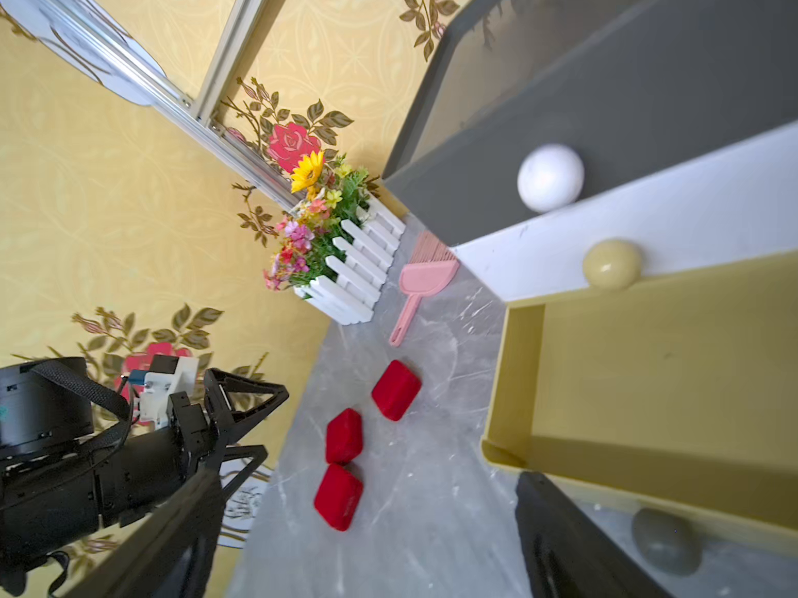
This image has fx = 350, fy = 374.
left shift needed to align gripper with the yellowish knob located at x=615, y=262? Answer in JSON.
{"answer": false}
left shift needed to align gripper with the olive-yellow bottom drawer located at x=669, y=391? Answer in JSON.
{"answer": false}
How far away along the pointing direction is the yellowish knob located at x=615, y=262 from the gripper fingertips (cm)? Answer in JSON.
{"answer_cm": 11.5}
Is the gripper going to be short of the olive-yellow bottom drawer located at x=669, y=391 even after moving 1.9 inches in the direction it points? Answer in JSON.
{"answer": true}
